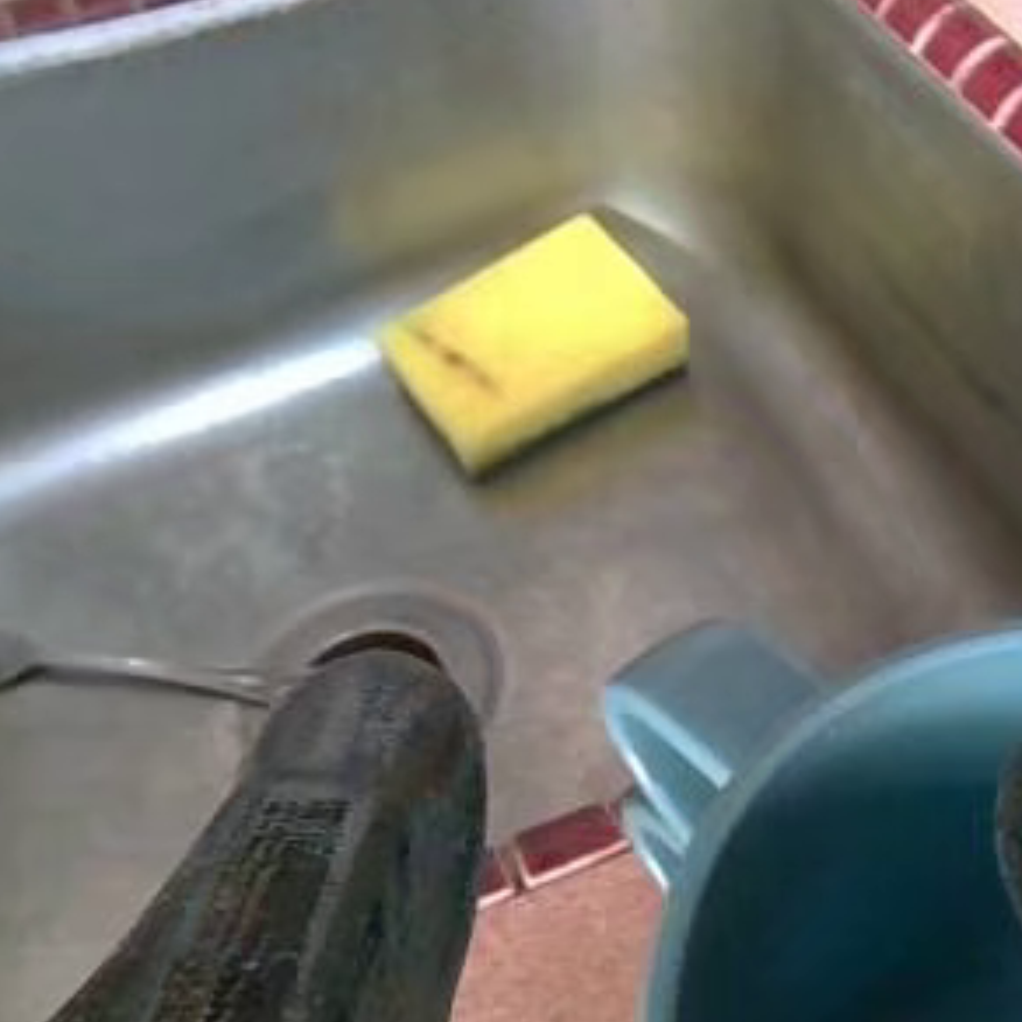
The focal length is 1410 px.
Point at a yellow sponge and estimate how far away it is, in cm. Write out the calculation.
Pixel: (558, 330)
Opposite edges: (421, 406), (648, 280)
Size in pixels = sqrt((648 - 421)^2 + (406 - 280)^2) = 260 px
Actual size ≈ 9.2 cm
Depth = focal length * actual size / size in pixels = 1410 * 9.2 / 260 = 49.9 cm
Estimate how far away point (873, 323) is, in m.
0.442
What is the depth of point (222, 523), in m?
0.494
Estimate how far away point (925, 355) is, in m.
0.417
